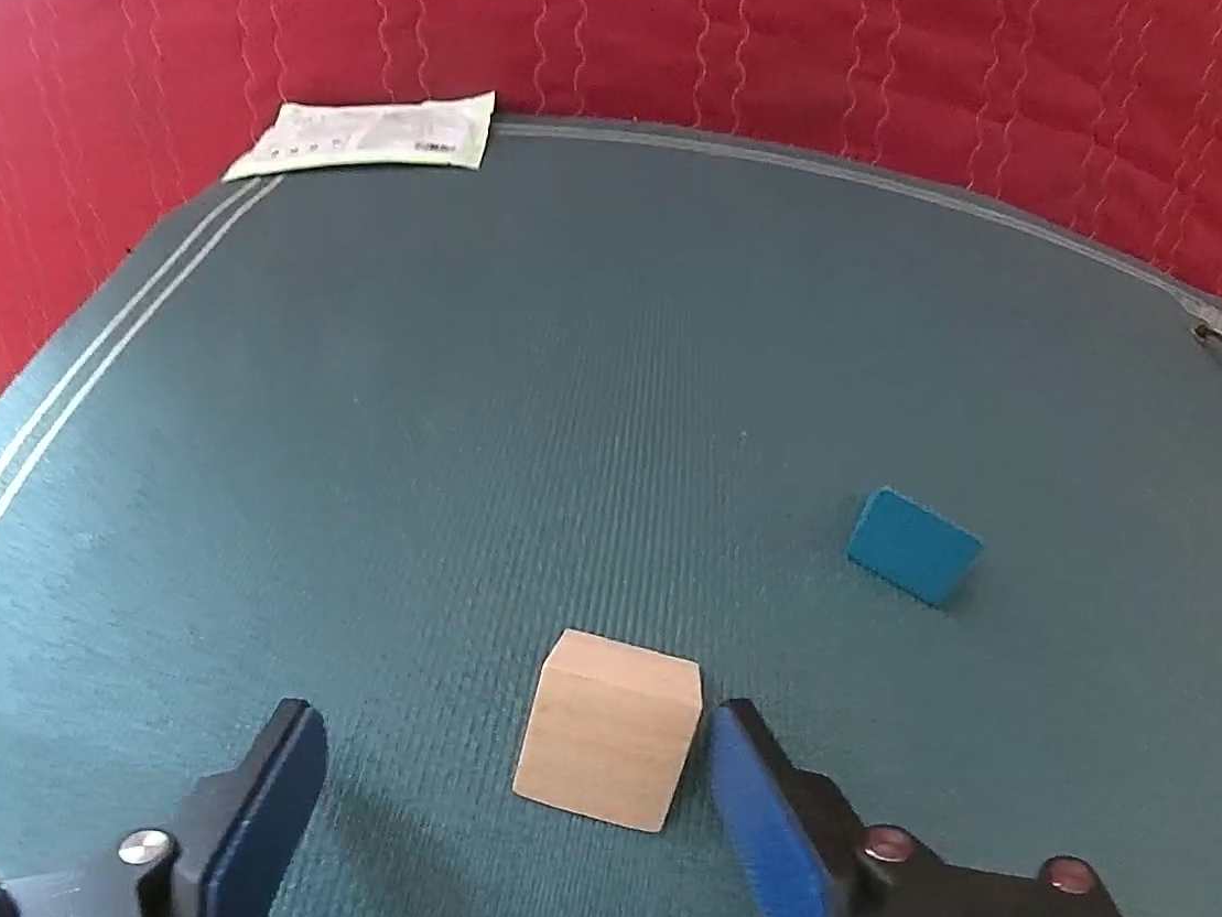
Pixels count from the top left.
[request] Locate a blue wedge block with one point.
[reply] (915, 545)
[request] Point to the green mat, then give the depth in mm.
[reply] (408, 440), 183 mm
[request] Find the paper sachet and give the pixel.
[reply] (369, 137)
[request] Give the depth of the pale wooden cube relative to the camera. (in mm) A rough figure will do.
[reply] 115 mm or so.
